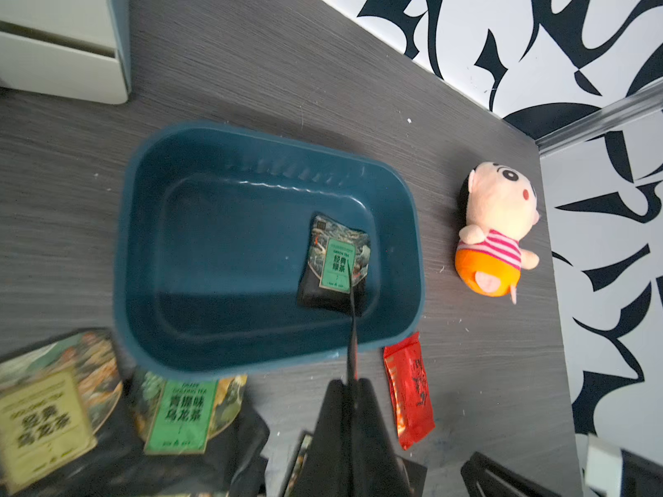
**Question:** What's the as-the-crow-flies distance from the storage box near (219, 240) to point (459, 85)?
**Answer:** It comes to 20.4 inches.

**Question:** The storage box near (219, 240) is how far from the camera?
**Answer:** Maybe 9.9 inches.

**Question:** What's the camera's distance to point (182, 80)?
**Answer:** 10.3 inches or so.

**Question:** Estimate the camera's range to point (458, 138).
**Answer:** I'd say 18.7 inches.

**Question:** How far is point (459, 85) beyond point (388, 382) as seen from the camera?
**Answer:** Estimated 7.7 inches.

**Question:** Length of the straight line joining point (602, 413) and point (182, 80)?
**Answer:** roughly 32.6 inches

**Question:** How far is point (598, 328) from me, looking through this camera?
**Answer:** Somewhere near 21.0 inches.

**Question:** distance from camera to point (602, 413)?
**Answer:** That's 20.2 inches.

